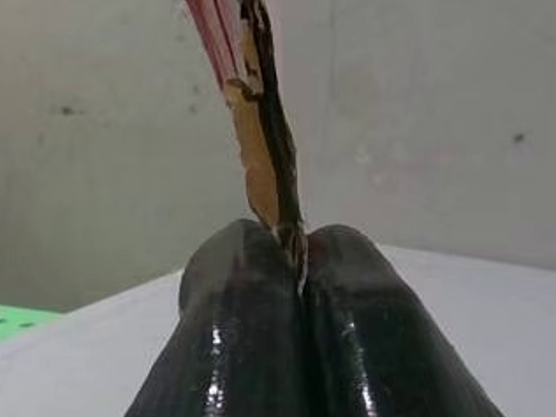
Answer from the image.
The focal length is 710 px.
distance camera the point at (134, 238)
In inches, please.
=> ~36.6 in
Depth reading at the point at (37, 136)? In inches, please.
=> ~38.7 in
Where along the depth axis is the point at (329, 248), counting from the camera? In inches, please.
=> ~3.4 in
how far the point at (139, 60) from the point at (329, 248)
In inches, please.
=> ~32.7 in
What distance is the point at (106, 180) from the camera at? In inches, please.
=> ~36.8 in
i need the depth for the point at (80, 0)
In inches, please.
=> ~35.7 in
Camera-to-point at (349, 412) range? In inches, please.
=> ~2.5 in
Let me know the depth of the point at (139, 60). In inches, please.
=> ~34.5 in
